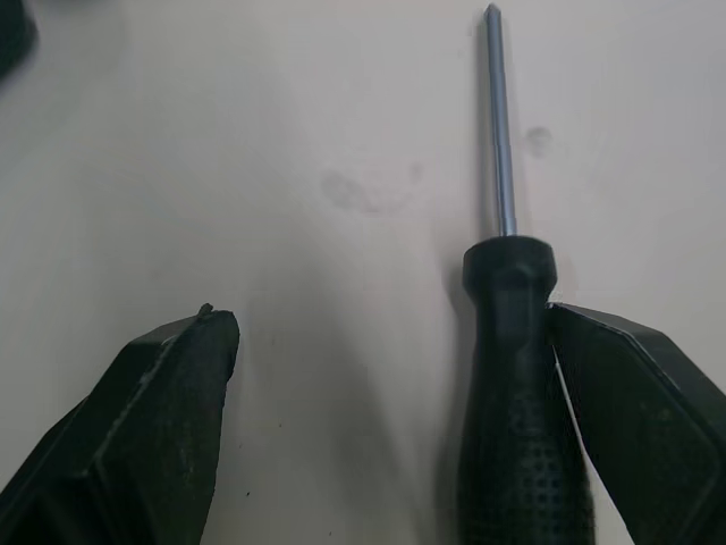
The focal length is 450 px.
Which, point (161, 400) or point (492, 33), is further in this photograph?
point (492, 33)

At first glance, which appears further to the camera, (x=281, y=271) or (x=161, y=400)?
(x=281, y=271)

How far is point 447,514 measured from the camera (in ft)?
0.31

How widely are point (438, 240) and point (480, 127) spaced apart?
0.03m

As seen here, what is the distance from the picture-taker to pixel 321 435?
98 mm

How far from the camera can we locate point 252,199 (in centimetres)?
11.6

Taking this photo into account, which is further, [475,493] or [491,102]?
[491,102]

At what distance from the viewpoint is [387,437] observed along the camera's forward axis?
0.10 metres

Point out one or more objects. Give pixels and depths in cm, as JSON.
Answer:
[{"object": "black screwdriver", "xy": [522, 386], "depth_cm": 8.5}]

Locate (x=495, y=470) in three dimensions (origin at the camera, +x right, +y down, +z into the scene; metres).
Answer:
(0.024, 0.035, 0.081)

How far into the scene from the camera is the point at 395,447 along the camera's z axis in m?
0.10

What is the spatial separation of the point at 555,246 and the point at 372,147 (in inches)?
2.10

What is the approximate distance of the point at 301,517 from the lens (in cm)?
9.4

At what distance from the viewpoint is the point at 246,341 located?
10.5cm

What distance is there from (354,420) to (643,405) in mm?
57

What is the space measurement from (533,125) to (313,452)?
0.10 m

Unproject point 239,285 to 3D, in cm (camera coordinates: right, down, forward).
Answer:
(-3.0, 0.3, 10.9)

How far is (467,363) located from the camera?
10.3 cm
